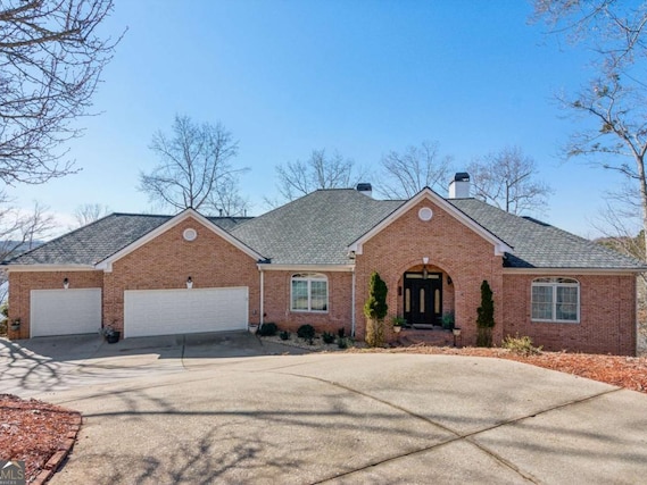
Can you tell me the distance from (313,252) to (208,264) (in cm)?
461

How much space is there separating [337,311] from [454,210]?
20.7 ft

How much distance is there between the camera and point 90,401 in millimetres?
6181

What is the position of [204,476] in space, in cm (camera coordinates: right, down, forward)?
(-126, 246, 371)

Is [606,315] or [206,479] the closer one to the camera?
[206,479]

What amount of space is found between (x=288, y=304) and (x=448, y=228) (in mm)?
7450

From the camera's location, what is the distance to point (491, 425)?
16.2ft

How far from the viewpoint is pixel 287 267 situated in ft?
51.1

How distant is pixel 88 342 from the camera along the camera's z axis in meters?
13.5

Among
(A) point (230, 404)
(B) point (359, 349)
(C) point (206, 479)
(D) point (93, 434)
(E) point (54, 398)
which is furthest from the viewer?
(B) point (359, 349)

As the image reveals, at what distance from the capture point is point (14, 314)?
13.8m

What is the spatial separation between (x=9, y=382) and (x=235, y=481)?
936 cm

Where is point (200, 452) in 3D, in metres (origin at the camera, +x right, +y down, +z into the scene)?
(-1.45, 2.49, 4.16)

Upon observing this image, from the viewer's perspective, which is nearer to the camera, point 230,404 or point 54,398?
point 230,404

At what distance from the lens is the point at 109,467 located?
12.8 ft

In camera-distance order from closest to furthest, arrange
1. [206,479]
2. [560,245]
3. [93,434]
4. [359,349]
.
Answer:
[206,479] → [93,434] → [359,349] → [560,245]

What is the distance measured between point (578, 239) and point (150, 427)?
665 inches

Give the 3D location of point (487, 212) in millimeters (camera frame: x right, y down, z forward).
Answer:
(8066, -1449, 17709)

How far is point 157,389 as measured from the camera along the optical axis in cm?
678

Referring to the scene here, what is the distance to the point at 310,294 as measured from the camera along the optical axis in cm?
1573

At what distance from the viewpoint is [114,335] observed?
13.4 metres

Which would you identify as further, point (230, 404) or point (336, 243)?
point (336, 243)

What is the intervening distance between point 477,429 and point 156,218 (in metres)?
19.3
